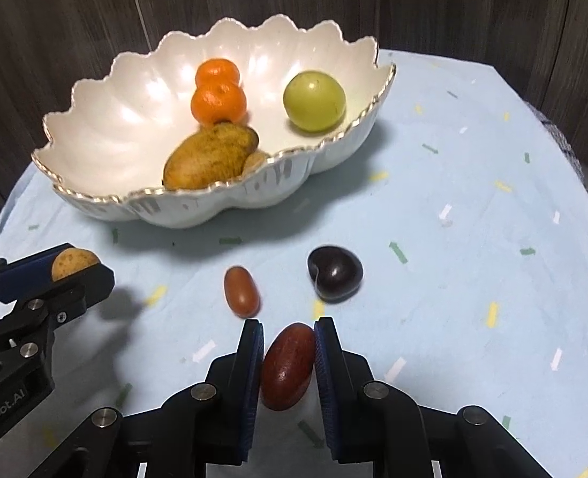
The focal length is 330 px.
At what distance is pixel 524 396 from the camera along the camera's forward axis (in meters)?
0.123

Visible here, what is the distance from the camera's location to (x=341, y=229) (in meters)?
0.202

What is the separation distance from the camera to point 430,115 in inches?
10.85

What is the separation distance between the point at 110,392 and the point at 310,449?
0.108 m

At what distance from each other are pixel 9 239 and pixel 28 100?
1.117 ft

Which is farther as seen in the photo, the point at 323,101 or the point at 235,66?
the point at 235,66

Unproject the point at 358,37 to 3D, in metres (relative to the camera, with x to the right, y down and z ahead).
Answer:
(0.132, -0.405, 0.568)

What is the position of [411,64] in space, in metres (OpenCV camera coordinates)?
(0.147, -0.217, 0.351)

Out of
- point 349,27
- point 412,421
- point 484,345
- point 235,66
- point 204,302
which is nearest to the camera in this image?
point 412,421

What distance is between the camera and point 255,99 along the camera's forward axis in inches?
11.80

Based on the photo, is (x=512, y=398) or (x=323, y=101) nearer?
(x=512, y=398)

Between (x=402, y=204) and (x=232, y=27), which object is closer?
(x=402, y=204)

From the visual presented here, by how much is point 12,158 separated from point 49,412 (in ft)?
1.785

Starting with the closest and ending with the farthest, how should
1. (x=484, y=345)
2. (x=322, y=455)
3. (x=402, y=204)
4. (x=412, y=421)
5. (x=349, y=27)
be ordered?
(x=412, y=421) → (x=322, y=455) → (x=484, y=345) → (x=402, y=204) → (x=349, y=27)

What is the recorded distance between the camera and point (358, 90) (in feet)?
0.780

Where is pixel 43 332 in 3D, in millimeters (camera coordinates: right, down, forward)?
(-91, 34, 92)

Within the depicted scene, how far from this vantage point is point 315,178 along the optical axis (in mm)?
232

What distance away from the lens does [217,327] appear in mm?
167

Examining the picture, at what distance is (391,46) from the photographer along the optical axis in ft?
1.844

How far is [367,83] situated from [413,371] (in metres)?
0.201

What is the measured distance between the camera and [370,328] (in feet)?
0.525

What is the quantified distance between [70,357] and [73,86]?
47.2 cm

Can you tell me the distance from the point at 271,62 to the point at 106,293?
0.276 metres
